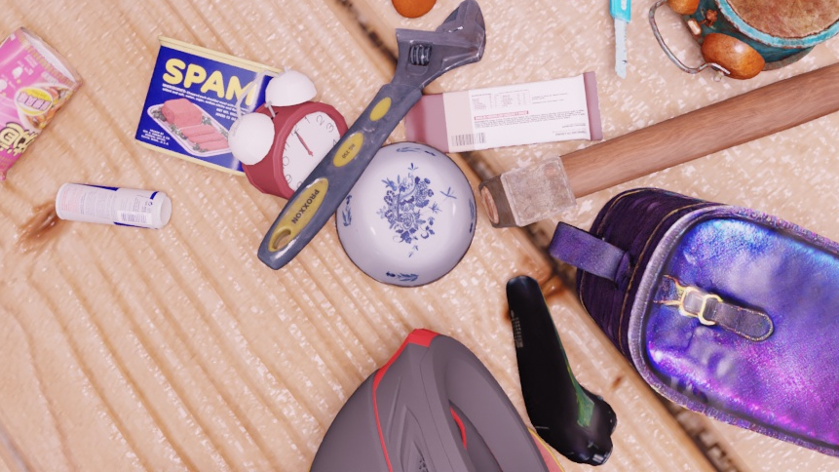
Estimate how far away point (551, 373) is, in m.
0.67
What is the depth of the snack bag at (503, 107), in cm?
72.9
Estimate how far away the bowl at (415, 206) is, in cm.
72.2
